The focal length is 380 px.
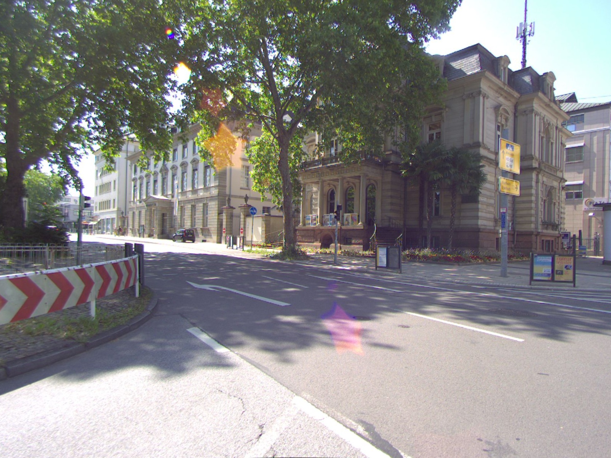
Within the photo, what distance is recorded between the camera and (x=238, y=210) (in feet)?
150

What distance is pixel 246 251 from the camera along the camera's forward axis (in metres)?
25.6

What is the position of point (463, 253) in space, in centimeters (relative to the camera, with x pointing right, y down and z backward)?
(915, 136, -2193)

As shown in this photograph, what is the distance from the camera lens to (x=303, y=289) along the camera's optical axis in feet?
31.9

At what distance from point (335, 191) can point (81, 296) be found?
89.4 feet

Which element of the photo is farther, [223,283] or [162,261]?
[162,261]

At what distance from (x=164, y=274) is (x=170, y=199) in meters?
43.8

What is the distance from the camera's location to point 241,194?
45.7m

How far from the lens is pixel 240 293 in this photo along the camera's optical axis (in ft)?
30.3

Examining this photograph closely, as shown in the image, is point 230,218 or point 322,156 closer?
point 322,156

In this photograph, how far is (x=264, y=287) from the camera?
33.1ft

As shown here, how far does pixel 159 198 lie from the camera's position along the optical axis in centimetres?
5287

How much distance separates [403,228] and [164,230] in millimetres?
39989

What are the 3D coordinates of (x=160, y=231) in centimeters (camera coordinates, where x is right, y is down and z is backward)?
(-2064, 35, -5314)

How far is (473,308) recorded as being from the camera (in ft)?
24.7

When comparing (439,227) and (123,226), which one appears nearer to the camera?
(439,227)

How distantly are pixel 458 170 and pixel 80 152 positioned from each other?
37688 millimetres

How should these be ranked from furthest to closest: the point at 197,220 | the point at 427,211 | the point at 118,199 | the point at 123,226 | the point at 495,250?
1. the point at 118,199
2. the point at 123,226
3. the point at 197,220
4. the point at 495,250
5. the point at 427,211

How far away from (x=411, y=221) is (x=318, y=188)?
7641 mm

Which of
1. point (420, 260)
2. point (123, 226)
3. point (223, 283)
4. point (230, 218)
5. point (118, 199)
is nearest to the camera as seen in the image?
point (223, 283)

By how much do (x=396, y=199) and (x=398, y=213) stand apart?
105cm

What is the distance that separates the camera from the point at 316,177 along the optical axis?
3056 cm

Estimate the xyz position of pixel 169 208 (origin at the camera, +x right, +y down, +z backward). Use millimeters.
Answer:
(-19490, -2750, -53556)
